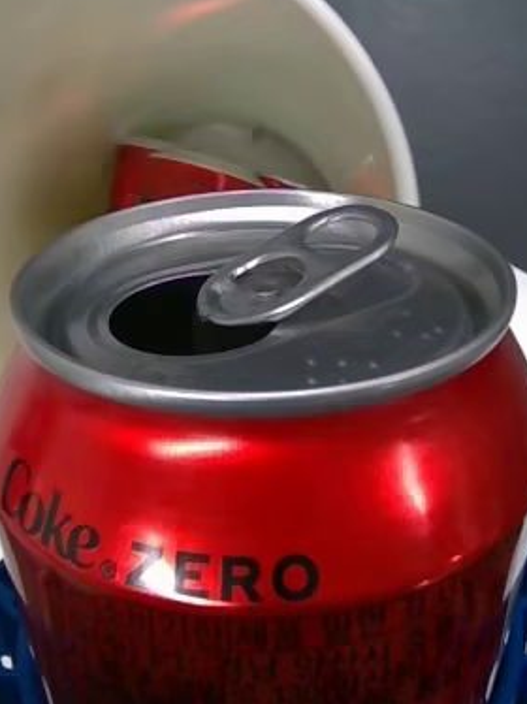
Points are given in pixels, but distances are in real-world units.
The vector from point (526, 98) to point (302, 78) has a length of 94.3cm.
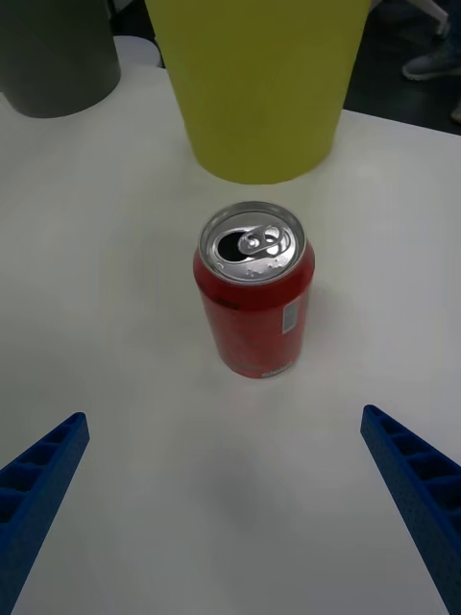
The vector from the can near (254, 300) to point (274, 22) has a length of 19.8cm.
